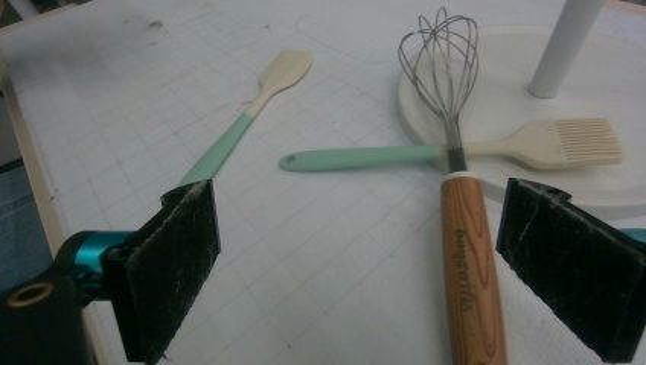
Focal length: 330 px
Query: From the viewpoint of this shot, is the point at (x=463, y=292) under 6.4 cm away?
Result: no
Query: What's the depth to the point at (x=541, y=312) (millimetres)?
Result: 157 mm
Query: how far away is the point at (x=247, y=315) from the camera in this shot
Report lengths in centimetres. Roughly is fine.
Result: 17 cm
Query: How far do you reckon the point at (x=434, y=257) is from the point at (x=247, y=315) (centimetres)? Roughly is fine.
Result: 10 cm
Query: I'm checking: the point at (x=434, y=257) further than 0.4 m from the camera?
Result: no
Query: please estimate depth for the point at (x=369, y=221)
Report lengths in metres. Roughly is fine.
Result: 0.20 m
